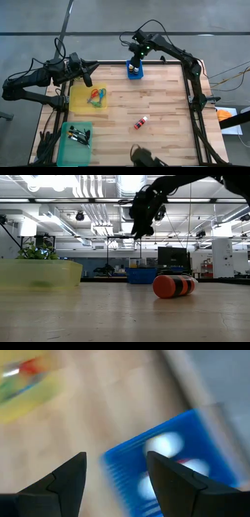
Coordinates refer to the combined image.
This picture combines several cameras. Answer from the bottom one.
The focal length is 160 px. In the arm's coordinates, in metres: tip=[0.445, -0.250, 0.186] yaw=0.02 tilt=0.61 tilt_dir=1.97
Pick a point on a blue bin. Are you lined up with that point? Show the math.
Blue bin: at (204, 439)
Going straight down, the gripper lands at: (137, 464)
Gap right in the image ≈ 0.099 m
Gap up in the image ≈ 0.034 m
Image right, in the arm's axes = (cos(yaw), sin(yaw)) = (cos(0.02), sin(0.02)) = (1.000, 0.020)
Image up, in the arm's axes = (-sin(yaw), cos(yaw)) = (-0.020, 1.000)
Move = gap right * image right + gap up * image up = 0.099 * (1.000, 0.020) + 0.034 * (-0.020, 1.000) = (0.098, 0.036) m
Goal = tip + move = (0.445, -0.250) + (0.098, 0.036) = (0.543, -0.214) m
Length of the move = sqrt(0.098^2 + 0.036^2) = 0.104 m
Lined up (within 0.02 m)? 0.104 >= 0.02, so no
